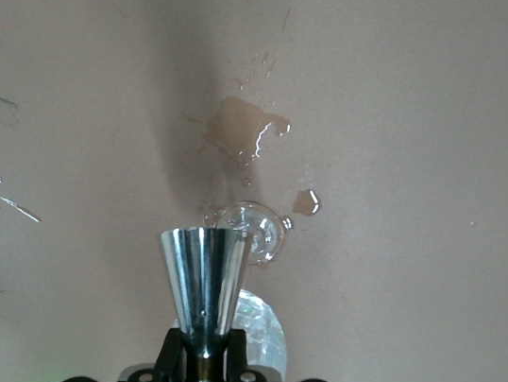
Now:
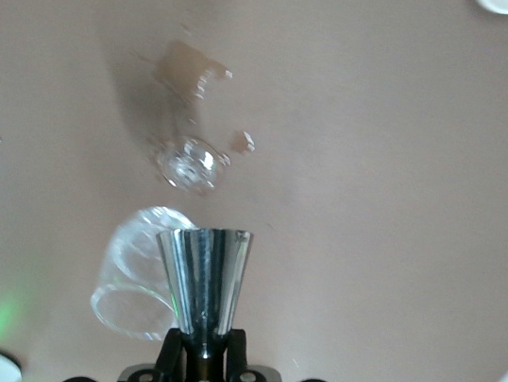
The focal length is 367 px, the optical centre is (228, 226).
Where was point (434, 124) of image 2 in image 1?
out of view
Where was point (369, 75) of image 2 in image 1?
[458, 111]
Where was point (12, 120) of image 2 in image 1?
[52, 200]
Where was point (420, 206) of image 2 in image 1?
out of view
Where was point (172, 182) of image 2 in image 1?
hidden
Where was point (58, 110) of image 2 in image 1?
[100, 185]
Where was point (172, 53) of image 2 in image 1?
[225, 111]
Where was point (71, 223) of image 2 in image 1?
[113, 308]
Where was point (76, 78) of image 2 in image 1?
[121, 149]
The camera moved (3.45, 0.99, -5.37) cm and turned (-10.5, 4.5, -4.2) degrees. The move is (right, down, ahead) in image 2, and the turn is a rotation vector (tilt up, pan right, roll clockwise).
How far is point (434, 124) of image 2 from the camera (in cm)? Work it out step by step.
Match in image 1: out of view, so can't triangulate
Estimated depth ≈ 33.7 cm
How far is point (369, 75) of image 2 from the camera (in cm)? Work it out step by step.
Match in image 1: (458, 111)
Lens distortion: small
Corrected for the turn = (458, 111) rotated by (10.5, -4.5, 4.2) degrees = (445, 57)
Shift in x = 445 - 369 = 76 px
Pixels from centre = 445 - 228 = 217 px
Depth = (focal length * move right - pixels from centre * move ahead) / shift = (367 * 3.45 - 217 * (-5.37)) / 76 = (1266.15 - (-1165.29)) / 76 = 2431.44 / 76 = 32.0 cm
